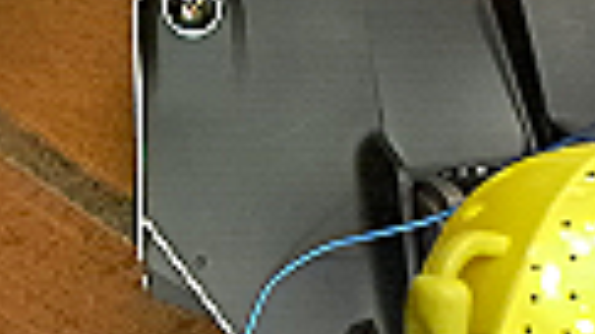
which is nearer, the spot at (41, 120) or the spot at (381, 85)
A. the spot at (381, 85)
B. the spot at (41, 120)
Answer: A.
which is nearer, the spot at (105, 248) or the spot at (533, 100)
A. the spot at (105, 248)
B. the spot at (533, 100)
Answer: B.
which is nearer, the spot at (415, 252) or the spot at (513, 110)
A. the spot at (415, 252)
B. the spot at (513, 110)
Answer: A.
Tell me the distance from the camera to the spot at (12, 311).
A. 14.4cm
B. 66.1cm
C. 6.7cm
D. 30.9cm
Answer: B.
